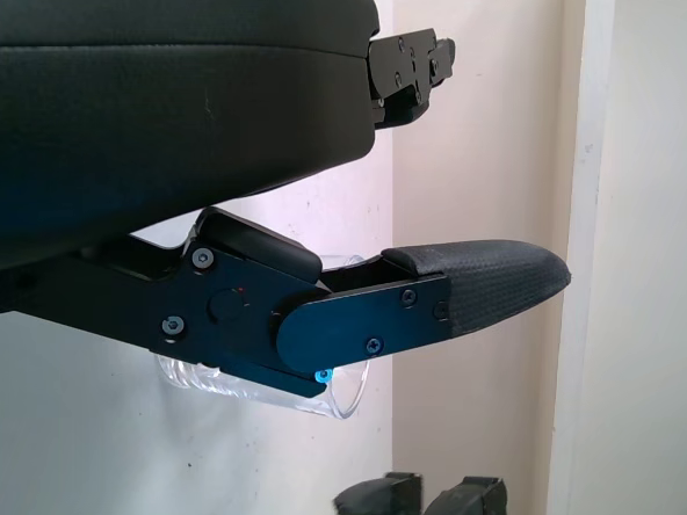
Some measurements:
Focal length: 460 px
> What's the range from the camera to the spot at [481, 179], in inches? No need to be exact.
approximately 13 inches
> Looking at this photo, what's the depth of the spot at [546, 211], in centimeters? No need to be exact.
approximately 31 centimeters
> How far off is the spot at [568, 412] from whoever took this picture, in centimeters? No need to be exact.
approximately 30 centimeters
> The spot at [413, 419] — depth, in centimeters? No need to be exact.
approximately 37 centimeters
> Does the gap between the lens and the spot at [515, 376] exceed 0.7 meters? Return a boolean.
false
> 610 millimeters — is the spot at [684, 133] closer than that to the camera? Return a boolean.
true
